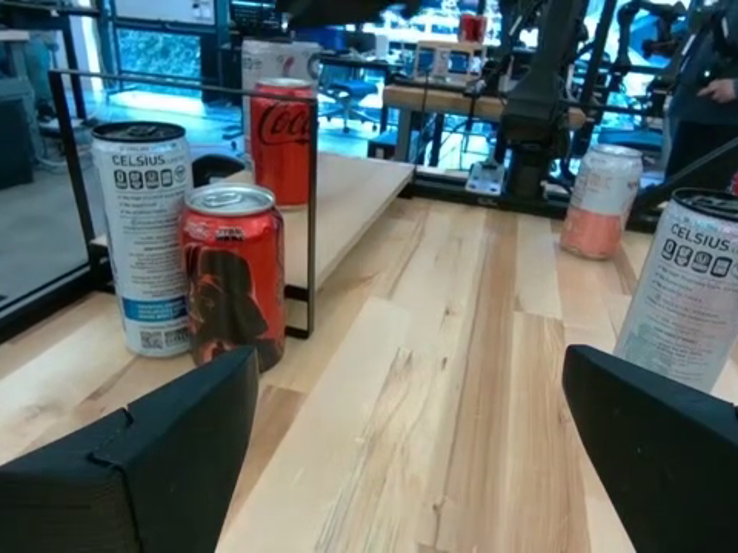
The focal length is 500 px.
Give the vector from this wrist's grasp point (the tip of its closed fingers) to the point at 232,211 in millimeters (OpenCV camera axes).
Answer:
(-90, -59, 186)

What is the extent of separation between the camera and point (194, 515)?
7.6cm

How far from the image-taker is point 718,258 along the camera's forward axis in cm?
25.7

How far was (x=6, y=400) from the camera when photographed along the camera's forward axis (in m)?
0.318

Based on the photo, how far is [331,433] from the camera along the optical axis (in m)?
0.321

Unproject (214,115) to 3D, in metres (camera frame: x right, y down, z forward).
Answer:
(-1.077, -1.118, 3.464)

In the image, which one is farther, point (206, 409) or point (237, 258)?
point (237, 258)

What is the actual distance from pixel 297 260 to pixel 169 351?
0.114 m

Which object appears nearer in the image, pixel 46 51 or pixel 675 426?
pixel 675 426

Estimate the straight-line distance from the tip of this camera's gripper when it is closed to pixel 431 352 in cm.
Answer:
30.4

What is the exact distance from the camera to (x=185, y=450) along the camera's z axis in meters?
0.072

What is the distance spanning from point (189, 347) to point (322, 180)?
0.355 meters

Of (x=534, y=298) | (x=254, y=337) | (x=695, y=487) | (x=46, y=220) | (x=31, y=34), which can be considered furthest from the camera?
(x=31, y=34)

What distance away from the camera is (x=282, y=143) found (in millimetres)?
355

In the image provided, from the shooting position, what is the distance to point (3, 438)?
0.291 meters

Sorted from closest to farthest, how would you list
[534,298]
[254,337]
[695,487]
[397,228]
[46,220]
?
[695,487] → [254,337] → [534,298] → [397,228] → [46,220]

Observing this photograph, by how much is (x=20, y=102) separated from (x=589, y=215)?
3.486 meters

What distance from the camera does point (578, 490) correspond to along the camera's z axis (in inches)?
11.67

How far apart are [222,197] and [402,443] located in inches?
7.64

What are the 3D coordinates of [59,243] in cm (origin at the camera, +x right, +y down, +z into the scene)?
(-146.3, -15.6, 232.6)

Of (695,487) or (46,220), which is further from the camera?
(46,220)

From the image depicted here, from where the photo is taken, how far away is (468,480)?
299 mm

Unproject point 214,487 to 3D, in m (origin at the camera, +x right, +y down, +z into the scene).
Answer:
(-0.026, 0.035, 0.082)

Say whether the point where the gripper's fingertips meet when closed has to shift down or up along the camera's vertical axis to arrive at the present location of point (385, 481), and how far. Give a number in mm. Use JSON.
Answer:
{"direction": "down", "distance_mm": 101}

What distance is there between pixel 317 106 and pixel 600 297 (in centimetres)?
36.8

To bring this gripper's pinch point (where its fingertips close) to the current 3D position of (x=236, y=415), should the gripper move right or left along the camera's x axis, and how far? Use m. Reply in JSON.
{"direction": "left", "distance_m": 0.034}

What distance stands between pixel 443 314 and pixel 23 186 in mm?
3504
